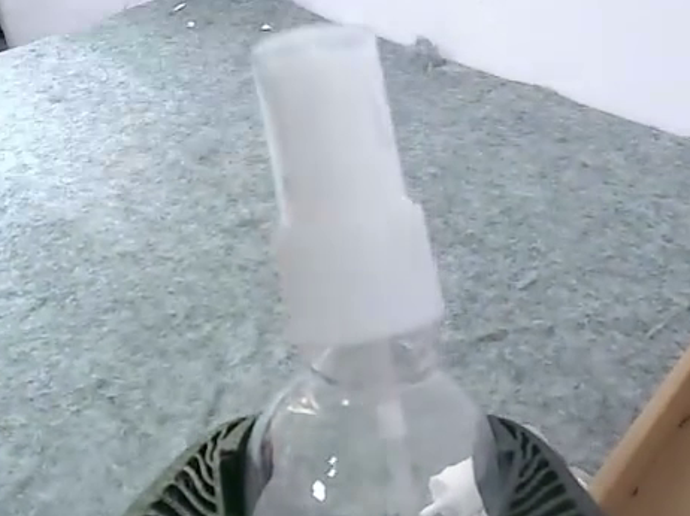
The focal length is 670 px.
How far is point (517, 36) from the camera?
1.991 feet

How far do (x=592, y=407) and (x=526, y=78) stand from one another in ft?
1.21

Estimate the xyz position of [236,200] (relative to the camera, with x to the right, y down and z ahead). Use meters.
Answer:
(-0.073, -0.039, 0.469)

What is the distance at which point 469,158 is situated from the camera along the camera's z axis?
52.5 centimetres

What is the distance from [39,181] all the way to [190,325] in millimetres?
194

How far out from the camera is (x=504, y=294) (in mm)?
409

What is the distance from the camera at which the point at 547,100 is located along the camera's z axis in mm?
587

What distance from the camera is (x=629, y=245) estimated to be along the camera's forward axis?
445 millimetres

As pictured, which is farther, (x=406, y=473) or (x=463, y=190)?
(x=463, y=190)

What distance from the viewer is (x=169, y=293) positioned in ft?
1.32

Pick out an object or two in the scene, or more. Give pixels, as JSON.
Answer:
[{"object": "clear bottle", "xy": [356, 458]}]

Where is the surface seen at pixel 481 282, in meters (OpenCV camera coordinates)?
(0.086, 0.015, 0.418)

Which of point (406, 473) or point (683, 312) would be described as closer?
point (406, 473)

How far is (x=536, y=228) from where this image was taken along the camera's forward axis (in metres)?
0.46

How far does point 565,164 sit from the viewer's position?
1.695 ft

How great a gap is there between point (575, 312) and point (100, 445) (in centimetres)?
27.1

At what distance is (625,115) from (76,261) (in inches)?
17.52

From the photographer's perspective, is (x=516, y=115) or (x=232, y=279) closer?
(x=232, y=279)
